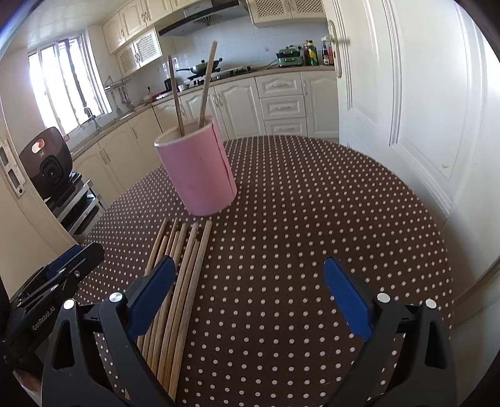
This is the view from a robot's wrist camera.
Going from the wok at column 198, row 69 to the dark polka-dot cloth at column 269, row 338 in camera left/right, up/down and forward/back terms: 55.6 cm right, 152.9 cm down and 150.5 cm back.
The depth of the pink cup relative to the dark polka-dot cloth at column 269, row 338, from the camera's perspective: farther.
In this shot, the vertical image direction of the wok with respect to the pink cup is up.
